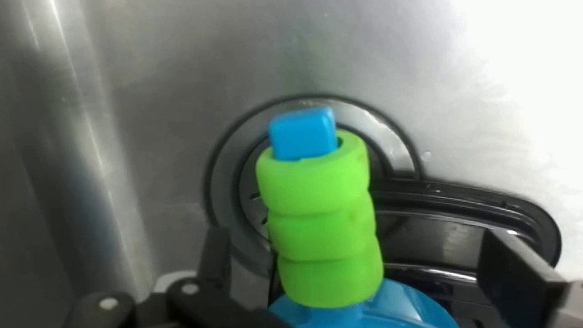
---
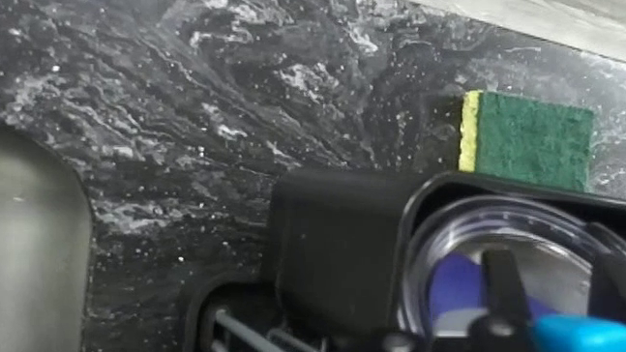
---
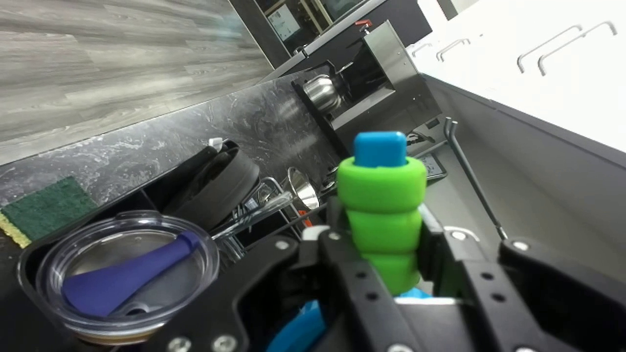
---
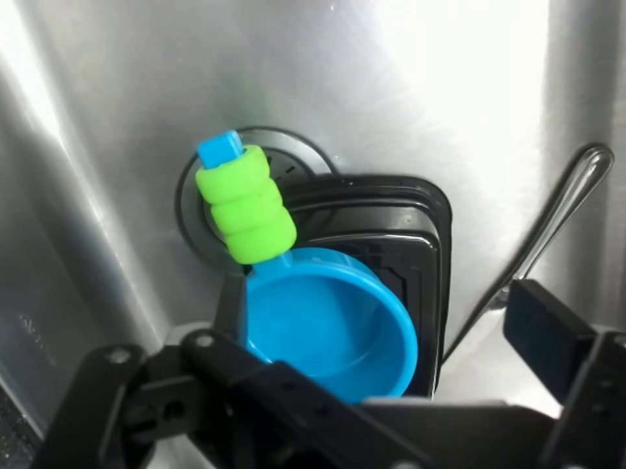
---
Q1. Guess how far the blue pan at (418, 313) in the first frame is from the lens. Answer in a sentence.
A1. Measured from the camera, the blue pan at (418, 313) in the first frame is 17.2 centimeters away.

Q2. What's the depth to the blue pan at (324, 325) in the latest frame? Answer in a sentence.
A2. The range from the camera to the blue pan at (324, 325) in the latest frame is 29.9 centimeters.

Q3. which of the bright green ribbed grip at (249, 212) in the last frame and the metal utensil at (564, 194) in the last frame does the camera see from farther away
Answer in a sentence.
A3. Given the bright green ribbed grip at (249, 212) in the last frame and the metal utensil at (564, 194) in the last frame, the farther one from the lens is the metal utensil.

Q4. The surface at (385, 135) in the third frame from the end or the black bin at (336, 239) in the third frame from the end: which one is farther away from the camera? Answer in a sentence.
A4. Between the surface at (385, 135) in the third frame from the end and the black bin at (336, 239) in the third frame from the end, the one lying at greater depth is the surface at (385, 135) in the third frame from the end.

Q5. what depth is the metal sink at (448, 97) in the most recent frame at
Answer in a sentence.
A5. Measured from the camera, the metal sink at (448, 97) in the most recent frame is 30.5 centimeters away.

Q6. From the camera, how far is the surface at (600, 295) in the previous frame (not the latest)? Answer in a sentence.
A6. From the look of it, the surface at (600, 295) in the previous frame (not the latest) is 9.6 centimeters from the camera.

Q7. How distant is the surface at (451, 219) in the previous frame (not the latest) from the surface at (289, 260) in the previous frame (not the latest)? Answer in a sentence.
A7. The surface at (451, 219) in the previous frame (not the latest) lies at a distance from the surface at (289, 260) in the previous frame (not the latest) of about 99.8 centimeters.

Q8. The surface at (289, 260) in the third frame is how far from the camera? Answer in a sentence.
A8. Along the camera's viewing axis, the surface at (289, 260) in the third frame is 11.3 centimeters out.

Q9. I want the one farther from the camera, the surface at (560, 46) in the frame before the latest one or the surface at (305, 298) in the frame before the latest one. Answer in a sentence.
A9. Of the surface at (560, 46) in the frame before the latest one and the surface at (305, 298) in the frame before the latest one, the one sitting further away is the surface at (560, 46) in the frame before the latest one.

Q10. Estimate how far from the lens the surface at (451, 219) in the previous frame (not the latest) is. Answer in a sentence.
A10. Relative to the camera, the surface at (451, 219) in the previous frame (not the latest) sits at a depth of 102.1 centimeters.

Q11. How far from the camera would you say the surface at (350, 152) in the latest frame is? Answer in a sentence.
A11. The distance between the lens and the surface at (350, 152) in the latest frame is 31.7 centimeters.

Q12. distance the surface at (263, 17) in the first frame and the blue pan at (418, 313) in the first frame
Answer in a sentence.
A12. The surface at (263, 17) in the first frame and the blue pan at (418, 313) in the first frame sit about 13.9 centimeters from each other.

